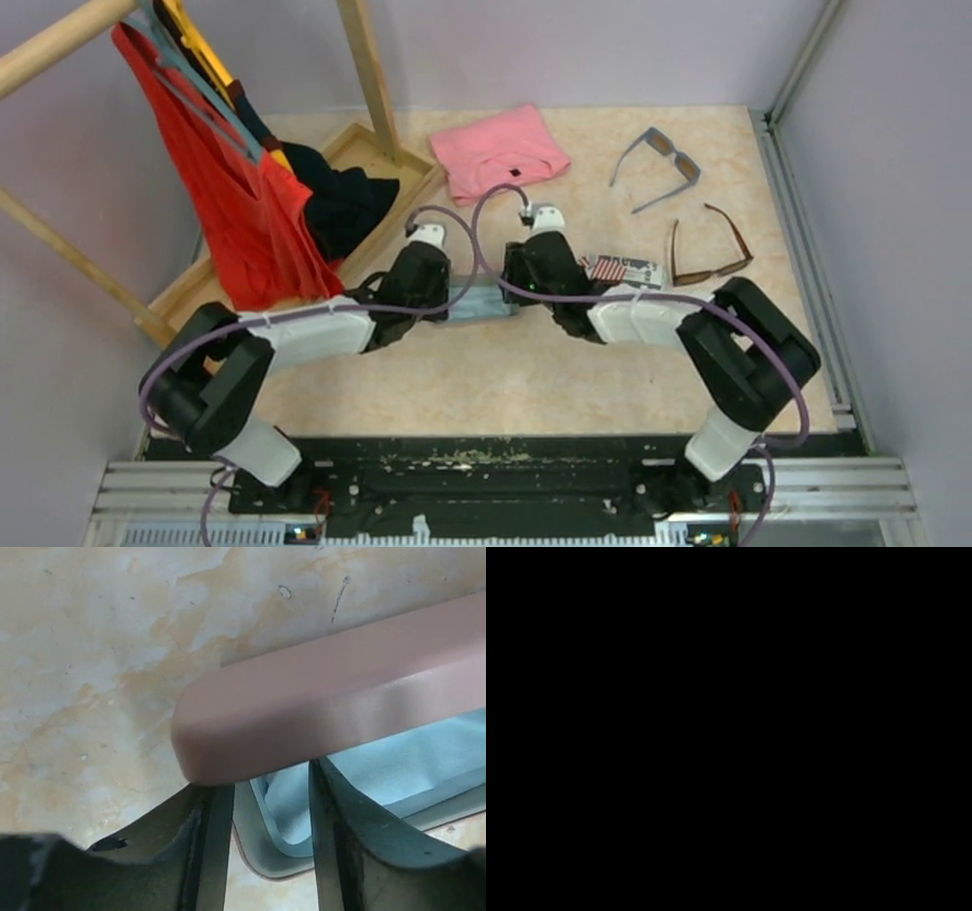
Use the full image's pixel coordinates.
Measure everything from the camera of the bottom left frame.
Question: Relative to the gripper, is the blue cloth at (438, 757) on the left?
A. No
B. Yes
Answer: A

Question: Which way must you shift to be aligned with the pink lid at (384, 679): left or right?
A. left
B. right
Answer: B

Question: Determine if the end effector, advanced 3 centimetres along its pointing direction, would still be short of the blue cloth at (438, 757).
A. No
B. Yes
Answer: A

